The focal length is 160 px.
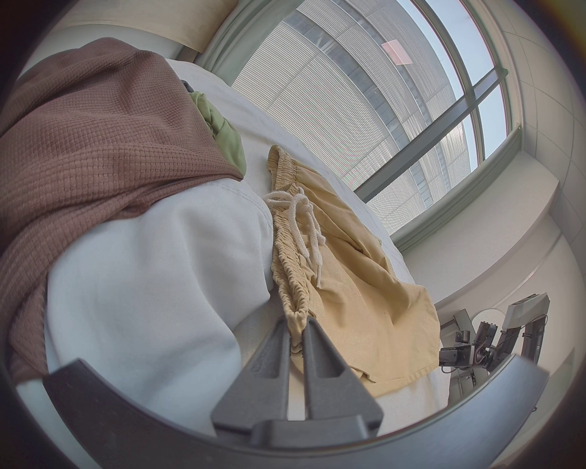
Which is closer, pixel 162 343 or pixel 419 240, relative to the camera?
pixel 162 343

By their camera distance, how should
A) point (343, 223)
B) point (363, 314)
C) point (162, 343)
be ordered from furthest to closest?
point (343, 223) → point (363, 314) → point (162, 343)

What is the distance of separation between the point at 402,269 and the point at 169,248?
978 millimetres

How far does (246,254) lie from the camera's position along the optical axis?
0.257 ft

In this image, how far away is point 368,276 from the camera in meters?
0.235

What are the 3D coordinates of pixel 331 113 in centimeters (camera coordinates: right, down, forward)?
(26.0, -81.0, 87.6)

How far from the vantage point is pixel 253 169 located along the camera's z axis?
0.753 ft

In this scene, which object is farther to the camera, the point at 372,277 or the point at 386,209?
the point at 386,209

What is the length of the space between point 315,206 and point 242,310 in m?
0.166

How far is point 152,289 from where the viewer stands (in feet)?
0.130

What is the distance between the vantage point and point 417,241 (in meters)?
1.662

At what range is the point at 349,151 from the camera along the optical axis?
109.2 cm

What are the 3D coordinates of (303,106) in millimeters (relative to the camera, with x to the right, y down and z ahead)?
(75, -845, 863)

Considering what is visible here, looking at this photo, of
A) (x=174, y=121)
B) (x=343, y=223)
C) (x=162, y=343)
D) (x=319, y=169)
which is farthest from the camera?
(x=319, y=169)

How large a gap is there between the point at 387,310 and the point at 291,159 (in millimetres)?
303

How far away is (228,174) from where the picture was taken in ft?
0.375

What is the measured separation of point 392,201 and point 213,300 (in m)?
1.801

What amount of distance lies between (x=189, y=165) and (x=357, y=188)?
154.6 centimetres

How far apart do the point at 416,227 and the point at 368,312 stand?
1869 mm

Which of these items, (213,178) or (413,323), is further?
(413,323)

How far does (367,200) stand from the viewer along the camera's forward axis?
4.447ft

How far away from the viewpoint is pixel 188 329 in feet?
0.145

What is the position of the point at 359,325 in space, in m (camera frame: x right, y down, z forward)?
(0.076, 0.101, 0.155)
